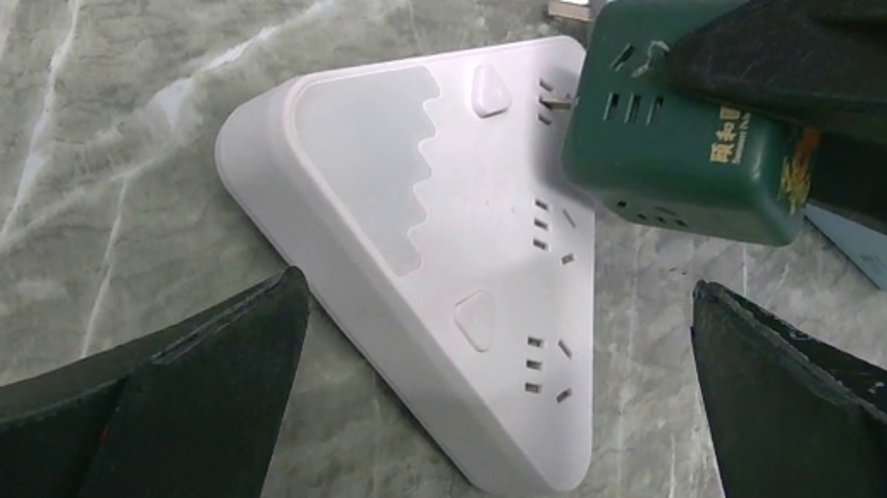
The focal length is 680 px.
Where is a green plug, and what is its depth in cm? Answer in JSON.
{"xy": [681, 131], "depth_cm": 16.6}
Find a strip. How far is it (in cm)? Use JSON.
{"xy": [354, 191], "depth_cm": 15.2}
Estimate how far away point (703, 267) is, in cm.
30.8
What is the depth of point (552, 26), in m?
0.284
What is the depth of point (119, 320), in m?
0.158
